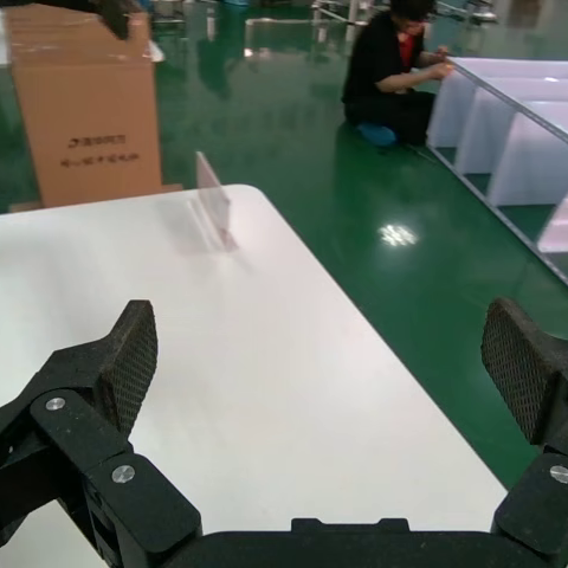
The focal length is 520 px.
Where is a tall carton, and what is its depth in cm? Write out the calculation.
Location: (85, 101)
Edge pixels: (19, 105), (155, 85)
Size in pixels = √((155 − 19)² + (105 − 85)²) = 137 px
Physical size ≈ 39.3 cm
Depth = focal length × physical size / size in pixels = 520 × 39.3 / 137 = 149.2 cm
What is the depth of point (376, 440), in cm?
59.4
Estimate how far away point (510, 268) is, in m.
1.962
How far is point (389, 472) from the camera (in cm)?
56.3
